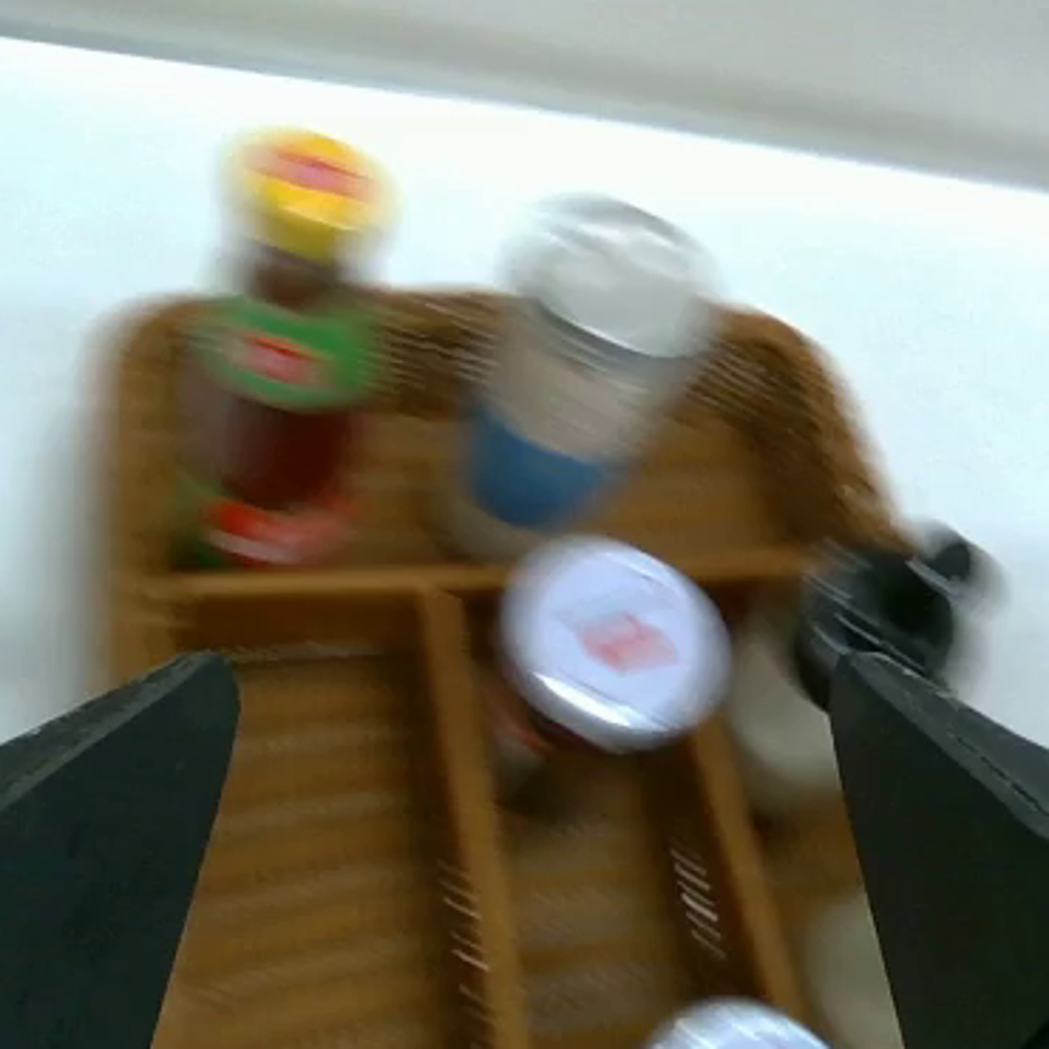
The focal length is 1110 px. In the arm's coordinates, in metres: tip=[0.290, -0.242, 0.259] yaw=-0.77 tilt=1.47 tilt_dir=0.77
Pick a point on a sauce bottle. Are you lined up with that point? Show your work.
Sauce bottle: at (287, 330)
Where the gripper would land if lowered straight down: (324, 1018)
Offset right in the picture ≈ -0.043 m
Offset up in the picture ≈ 0.138 m
Picture right, in the arm's axes = (cos(yaw), sin(yaw)) = (cos(-0.77), sin(-0.77)) = (0.718, -0.696)
Picture up, in the arm's axes = (-sin(yaw), cos(yaw)) = (0.696, 0.718)
Move = offset right · picture right + offset up · picture up = -0.043 · (0.718, -0.696) + 0.138 · (0.696, 0.718) = (0.065, 0.129) m
Goal = tip + move = (0.290, -0.242) + (0.065, 0.129) = (0.355, -0.113) m
Length of the move = √(0.065² + 0.129²) = 0.144 m
Lined up (within 0.02 m)? 0.144 ≥ 0.02, so no
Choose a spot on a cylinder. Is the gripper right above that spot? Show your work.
Cylinder: at (579, 372)
Where the gripper would land if lowered straight down: (324, 1018)
Offset right in the picture ≈ 0.041 m
Offset up in the picture ≈ 0.161 m
Picture right, in the arm's axes = (cos(yaw), sin(yaw)) = (cos(-0.77), sin(-0.77)) = (0.718, -0.696)
Picture up, in the arm's axes = (-sin(yaw), cos(yaw)) = (0.696, 0.718)
Move = offset right · picture right + offset up · picture up = 0.041 · (0.718, -0.696) + 0.161 · (0.696, 0.718) = (0.141, 0.087) m
Goal = tip + move = (0.290, -0.242) + (0.141, 0.087) = (0.431, -0.155) m
Length of the move = √(0.141² + 0.087²) = 0.166 m
Lined up (within 0.02 m)? 0.166 ≥ 0.02, so no
